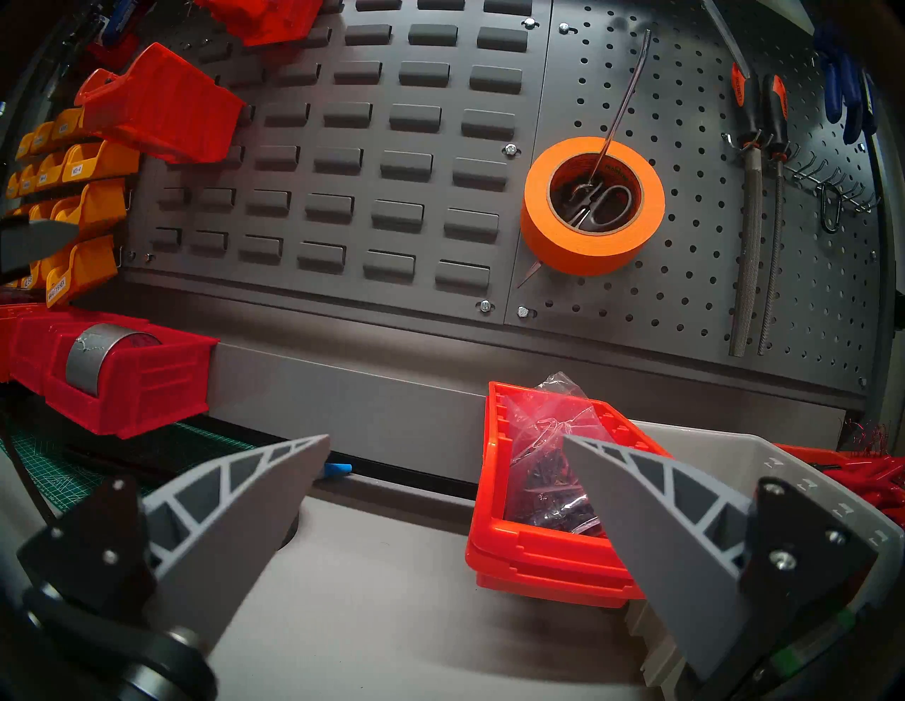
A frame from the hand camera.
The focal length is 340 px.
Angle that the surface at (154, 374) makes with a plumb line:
4°
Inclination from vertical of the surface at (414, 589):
90°
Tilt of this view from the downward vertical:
84°
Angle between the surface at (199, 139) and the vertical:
11°
